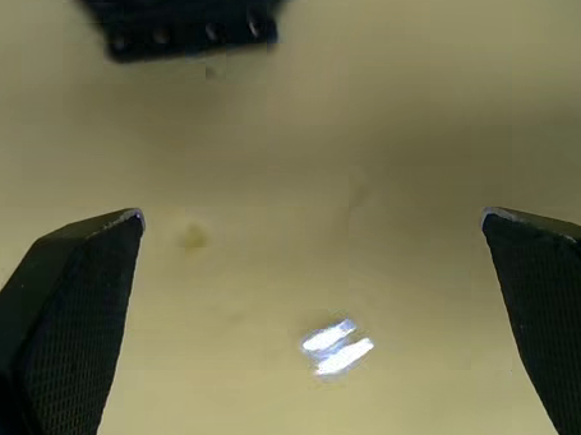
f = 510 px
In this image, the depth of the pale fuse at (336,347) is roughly 0.19 meters.
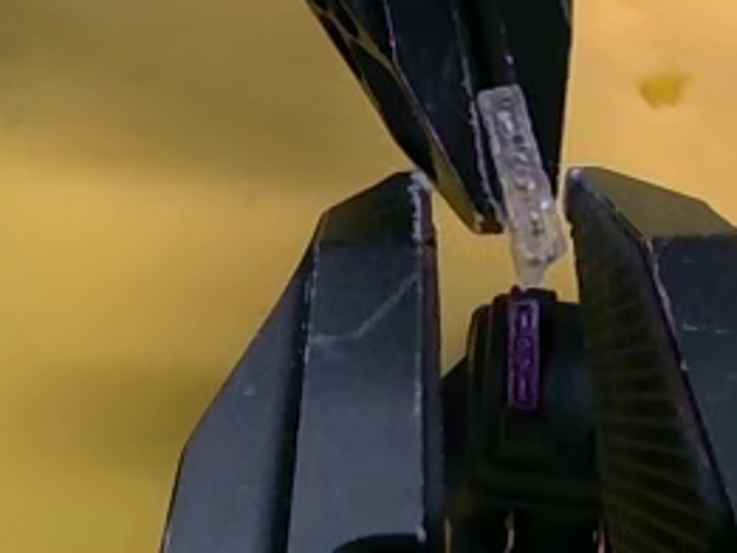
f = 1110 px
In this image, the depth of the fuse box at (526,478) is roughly 0.17 meters.
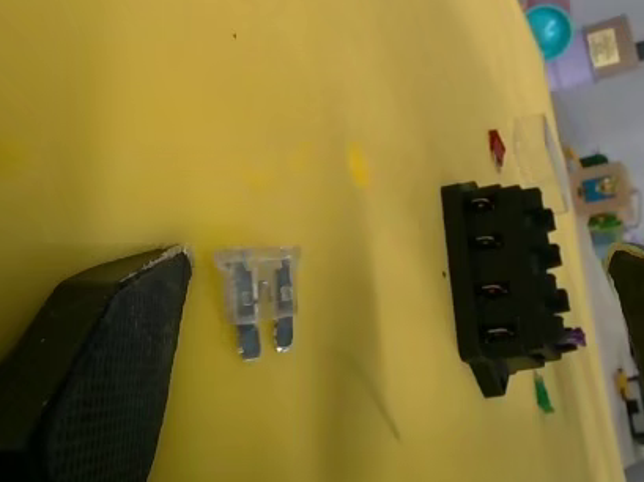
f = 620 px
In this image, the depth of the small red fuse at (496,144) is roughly 0.32 meters.
